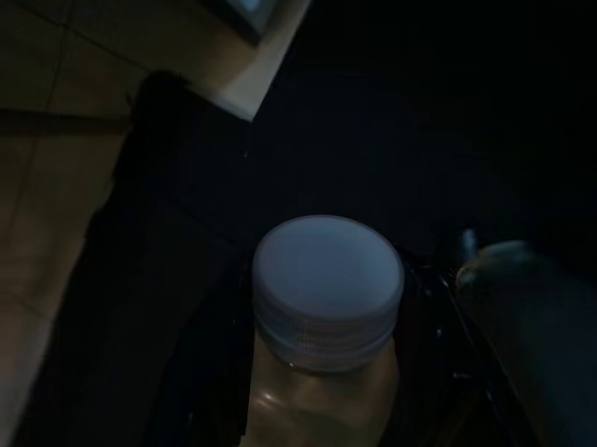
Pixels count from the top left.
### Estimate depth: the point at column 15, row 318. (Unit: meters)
0.686 m

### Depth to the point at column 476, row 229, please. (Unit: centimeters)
49.4 cm

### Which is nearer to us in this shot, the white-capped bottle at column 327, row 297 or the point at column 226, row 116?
the white-capped bottle at column 327, row 297

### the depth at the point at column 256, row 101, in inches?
20.9 in

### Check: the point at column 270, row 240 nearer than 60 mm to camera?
no

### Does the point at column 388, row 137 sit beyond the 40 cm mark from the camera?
yes

